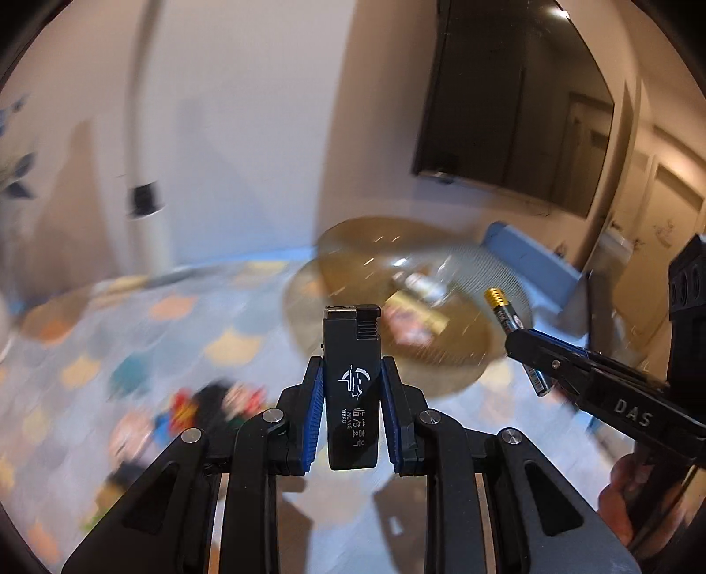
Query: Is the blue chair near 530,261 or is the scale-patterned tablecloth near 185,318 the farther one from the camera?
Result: The blue chair
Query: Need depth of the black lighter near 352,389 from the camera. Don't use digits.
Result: Eleven centimetres
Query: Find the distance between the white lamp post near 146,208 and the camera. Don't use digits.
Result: Twenty-two centimetres
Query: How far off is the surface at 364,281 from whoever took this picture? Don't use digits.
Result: Thirty-six centimetres
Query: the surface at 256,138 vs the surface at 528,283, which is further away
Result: The surface at 528,283
